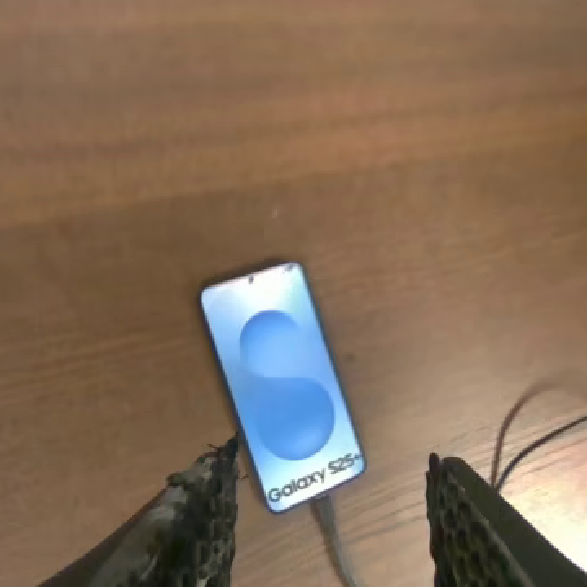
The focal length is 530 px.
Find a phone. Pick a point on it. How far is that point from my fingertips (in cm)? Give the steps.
Where the fingertips would meet: pixel (338, 481), depth ≈ 9.5 cm
Phone: pixel (261, 312), depth ≈ 35.6 cm
Forward = object depth − fingertip depth = 35.6 − 9.5 = 26.1 cm
Right of the fingertips ≈ -5.4 cm
Down from the fingertips ≈ -2.2 cm
Total distance = √(forward² + right² + down²) = √(26.1² + (-5.4)² + (-2.2)²) = 26.7 cm
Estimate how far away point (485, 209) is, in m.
0.447
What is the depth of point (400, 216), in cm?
41.6
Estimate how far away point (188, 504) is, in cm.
7.4
